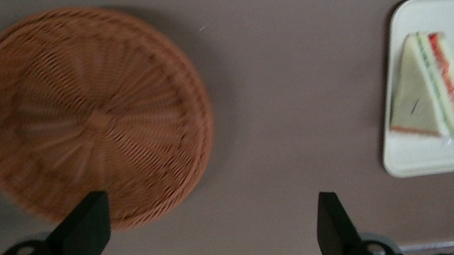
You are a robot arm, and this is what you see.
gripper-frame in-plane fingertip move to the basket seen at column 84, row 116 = left 19.3 centimetres; down 4.1 centimetres
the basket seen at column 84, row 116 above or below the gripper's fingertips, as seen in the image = above
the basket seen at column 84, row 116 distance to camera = 46.4 centimetres
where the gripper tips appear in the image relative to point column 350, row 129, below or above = below
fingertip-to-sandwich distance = 36.6 centimetres
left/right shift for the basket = left 19.3 centimetres
